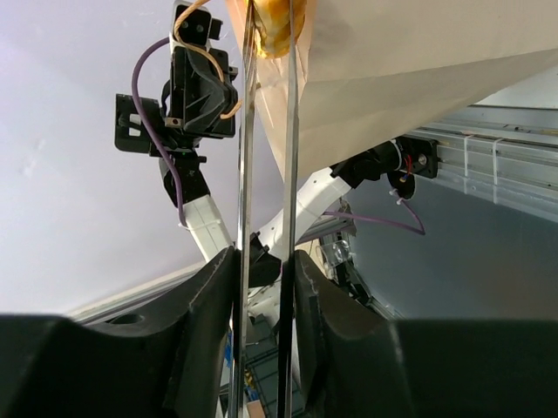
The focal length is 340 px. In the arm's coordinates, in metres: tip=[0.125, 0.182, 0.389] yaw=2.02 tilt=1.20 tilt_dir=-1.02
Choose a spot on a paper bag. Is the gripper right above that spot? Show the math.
Paper bag: pixel (386, 65)
Spot straight below the gripper: right of the image
Error right in the image ≈ -0.113 m
Error up in the image ≈ -0.009 m
Image right, in the arm's axes = (cos(yaw), sin(yaw)) = (cos(2.02), sin(2.02)) = (-0.434, 0.901)
Image up, in the arm's axes = (-sin(yaw), cos(yaw)) = (-0.901, -0.434)
Move = error right × image right + error up × image up = -0.113 × (-0.434, 0.901) + (-0.009) × (-0.901, -0.434) = (0.057, -0.098) m
New position = tip + move = (0.125, 0.182) + (0.057, -0.098) = (0.182, 0.084) m
Length of the move = √(0.057² + (-0.098)²) = 0.113 m
Lined up (within 0.02 m)? 0.113 ≥ 0.02, so no
